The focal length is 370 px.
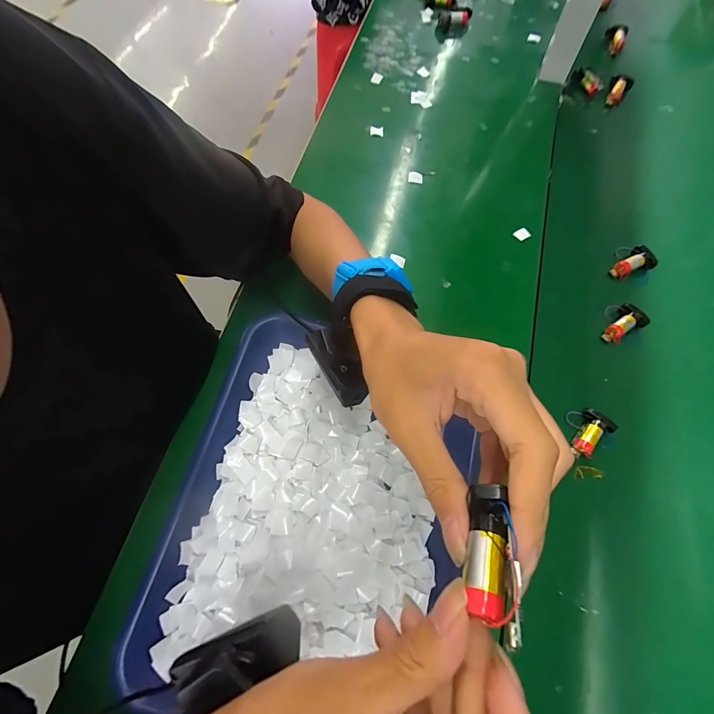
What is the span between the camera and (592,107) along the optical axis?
596mm

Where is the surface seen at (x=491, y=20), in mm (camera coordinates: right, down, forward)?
(236, -593, 647)

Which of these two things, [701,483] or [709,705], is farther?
[701,483]

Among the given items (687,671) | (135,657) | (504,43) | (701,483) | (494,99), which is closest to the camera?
(135,657)

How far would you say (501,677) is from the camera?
12.3 cm

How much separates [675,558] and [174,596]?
0.447m

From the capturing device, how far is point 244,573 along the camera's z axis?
1.045 ft

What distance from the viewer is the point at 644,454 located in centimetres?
38.1

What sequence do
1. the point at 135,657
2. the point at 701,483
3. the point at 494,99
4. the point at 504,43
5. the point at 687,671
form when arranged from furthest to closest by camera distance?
the point at 504,43
the point at 494,99
the point at 701,483
the point at 687,671
the point at 135,657

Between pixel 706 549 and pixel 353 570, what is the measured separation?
1.070 ft

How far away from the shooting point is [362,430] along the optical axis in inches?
14.55

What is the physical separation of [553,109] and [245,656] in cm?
75.0

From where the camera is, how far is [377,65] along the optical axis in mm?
587

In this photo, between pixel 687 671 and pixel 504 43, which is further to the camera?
pixel 504 43

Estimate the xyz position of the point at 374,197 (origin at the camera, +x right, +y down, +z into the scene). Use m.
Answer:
(0.023, -0.214, 0.492)

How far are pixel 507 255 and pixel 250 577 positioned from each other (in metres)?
0.451

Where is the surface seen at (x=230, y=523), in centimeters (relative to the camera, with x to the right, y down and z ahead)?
(-11.4, 15.0, 33.1)

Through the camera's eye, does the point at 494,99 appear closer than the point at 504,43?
Yes

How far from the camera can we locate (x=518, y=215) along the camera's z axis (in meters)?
0.486

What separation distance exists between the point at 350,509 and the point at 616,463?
272 mm

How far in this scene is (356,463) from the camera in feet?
1.161

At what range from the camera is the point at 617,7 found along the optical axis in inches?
26.75

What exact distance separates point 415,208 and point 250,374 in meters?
0.306
